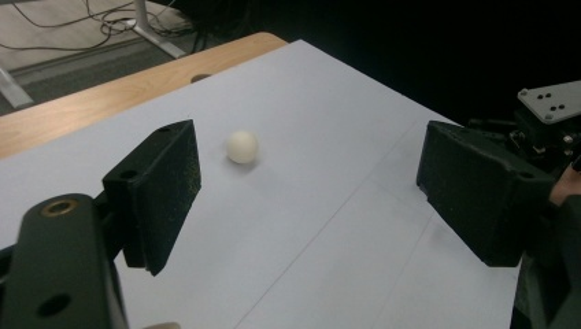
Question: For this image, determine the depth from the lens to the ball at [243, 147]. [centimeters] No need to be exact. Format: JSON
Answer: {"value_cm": 35}

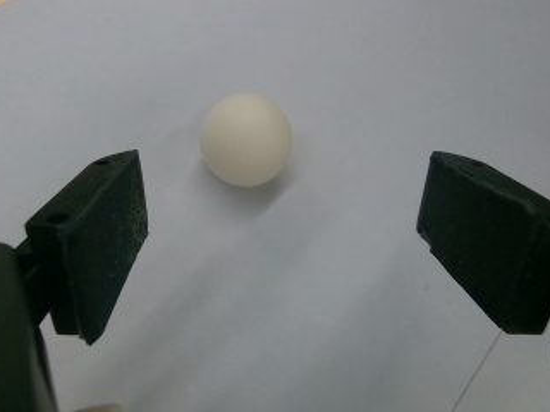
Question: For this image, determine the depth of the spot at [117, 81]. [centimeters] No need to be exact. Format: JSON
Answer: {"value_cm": 19}

